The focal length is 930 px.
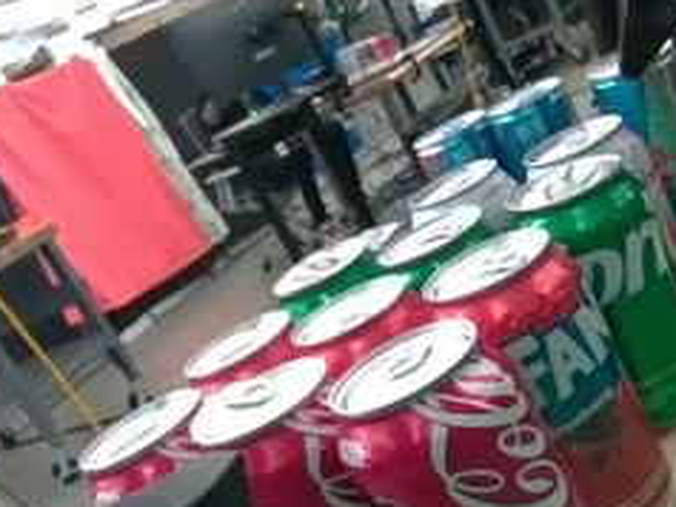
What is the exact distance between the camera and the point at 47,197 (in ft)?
17.46

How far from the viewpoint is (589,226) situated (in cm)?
37.6

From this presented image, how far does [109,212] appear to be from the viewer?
5.46m

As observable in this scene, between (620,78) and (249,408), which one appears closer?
(249,408)

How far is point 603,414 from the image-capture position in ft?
1.10

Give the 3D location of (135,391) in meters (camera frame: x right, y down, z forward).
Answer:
(-0.928, 0.657, 4.461)

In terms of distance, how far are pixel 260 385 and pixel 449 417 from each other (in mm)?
93

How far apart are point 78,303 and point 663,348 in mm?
4433

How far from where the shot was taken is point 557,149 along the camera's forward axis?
18.16 inches

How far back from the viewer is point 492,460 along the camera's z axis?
27.4 cm

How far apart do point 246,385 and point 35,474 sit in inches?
166.89

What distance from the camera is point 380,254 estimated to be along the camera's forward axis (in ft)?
1.44

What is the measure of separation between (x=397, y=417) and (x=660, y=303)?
0.17 metres

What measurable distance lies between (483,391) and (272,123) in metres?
3.76

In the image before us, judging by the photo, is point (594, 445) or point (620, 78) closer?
point (594, 445)

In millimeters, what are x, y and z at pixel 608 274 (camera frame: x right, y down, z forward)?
(115, 9, 379)

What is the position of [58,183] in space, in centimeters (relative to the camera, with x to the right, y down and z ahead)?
(-150.0, -36.7, 537.2)

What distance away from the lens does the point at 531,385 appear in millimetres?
327

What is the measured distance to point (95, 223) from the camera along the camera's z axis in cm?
541.6

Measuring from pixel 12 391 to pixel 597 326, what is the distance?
4.19 m
